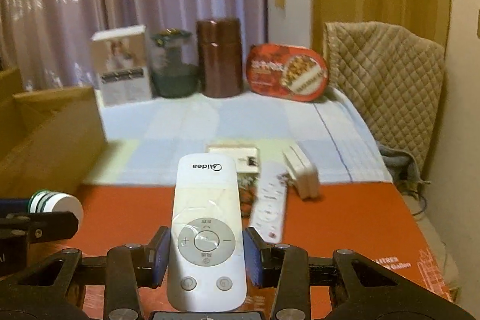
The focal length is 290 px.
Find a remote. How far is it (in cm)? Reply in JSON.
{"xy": [272, 187], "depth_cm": 38.3}
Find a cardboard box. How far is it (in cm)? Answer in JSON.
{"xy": [45, 139], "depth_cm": 33.7}
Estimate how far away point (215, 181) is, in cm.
16.5
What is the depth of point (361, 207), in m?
0.352
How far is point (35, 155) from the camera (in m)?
0.318
